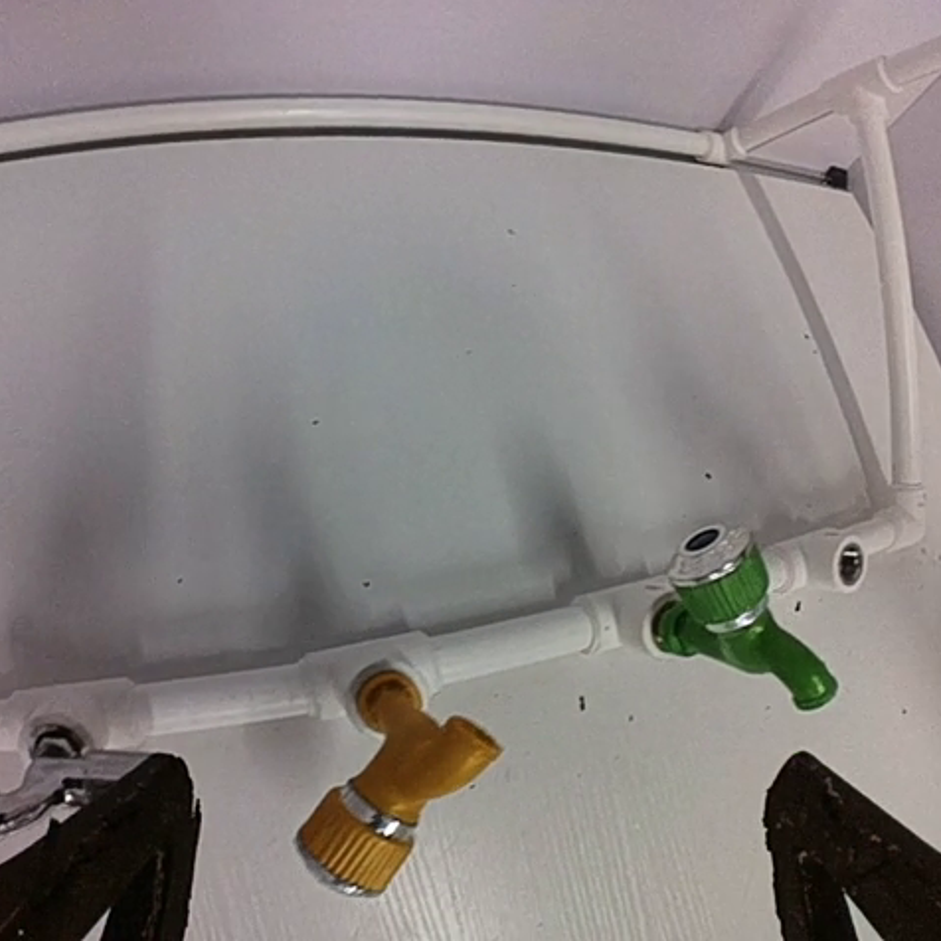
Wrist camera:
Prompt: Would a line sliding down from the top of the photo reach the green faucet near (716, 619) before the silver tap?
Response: Yes.

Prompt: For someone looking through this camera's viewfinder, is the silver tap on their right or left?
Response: Left.

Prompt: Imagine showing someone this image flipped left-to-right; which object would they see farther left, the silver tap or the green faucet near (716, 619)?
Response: The green faucet.

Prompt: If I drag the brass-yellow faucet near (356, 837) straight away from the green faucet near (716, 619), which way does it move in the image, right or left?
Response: Left.

